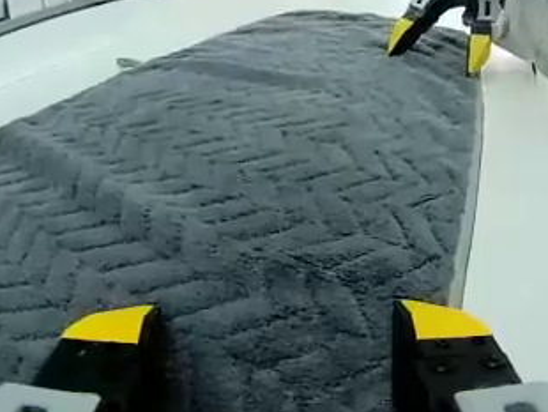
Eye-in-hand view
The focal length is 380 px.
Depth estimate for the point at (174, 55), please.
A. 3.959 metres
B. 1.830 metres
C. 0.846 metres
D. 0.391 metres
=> D. 0.391 metres
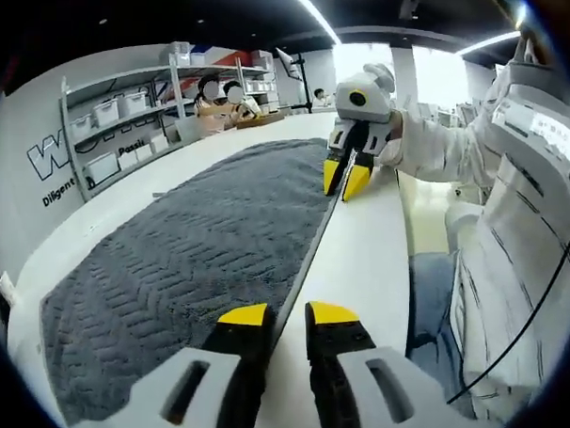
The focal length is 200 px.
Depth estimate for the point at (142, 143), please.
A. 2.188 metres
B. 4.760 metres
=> A. 2.188 metres
